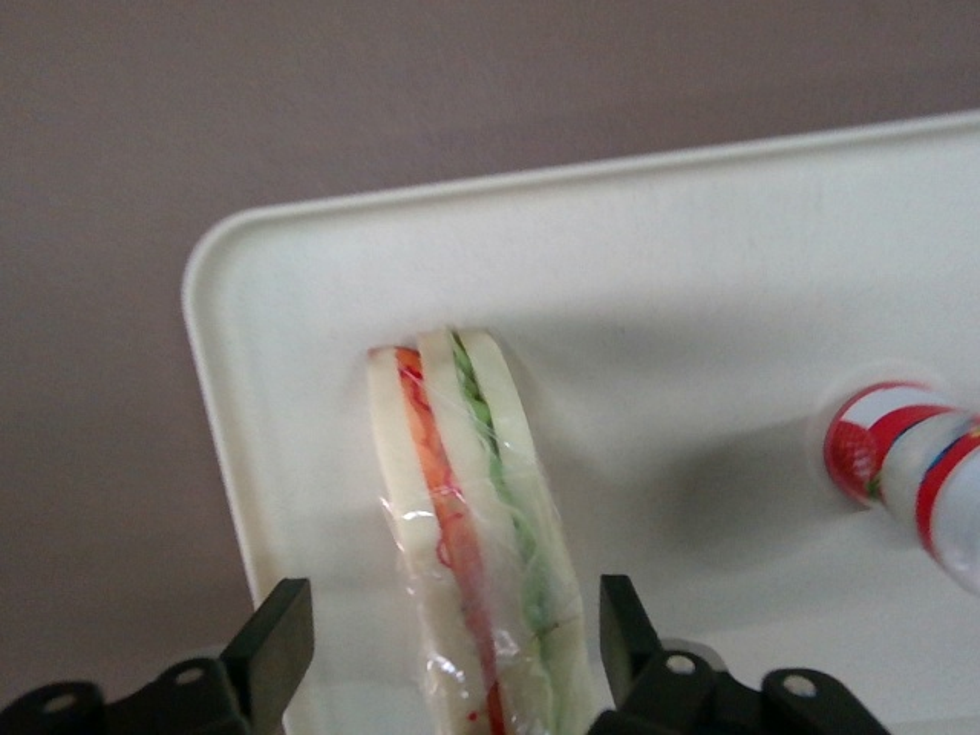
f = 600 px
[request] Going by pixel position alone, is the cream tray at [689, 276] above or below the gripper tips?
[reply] The cream tray at [689, 276] appears above the gripper tips in the image.
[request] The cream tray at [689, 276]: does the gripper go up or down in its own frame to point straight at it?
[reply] Move the gripper up.
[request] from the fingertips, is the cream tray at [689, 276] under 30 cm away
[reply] Yep.
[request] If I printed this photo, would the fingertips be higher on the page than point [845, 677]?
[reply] Yep.
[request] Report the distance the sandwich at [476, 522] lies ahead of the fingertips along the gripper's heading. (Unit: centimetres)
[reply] Around 0.9 cm forward.
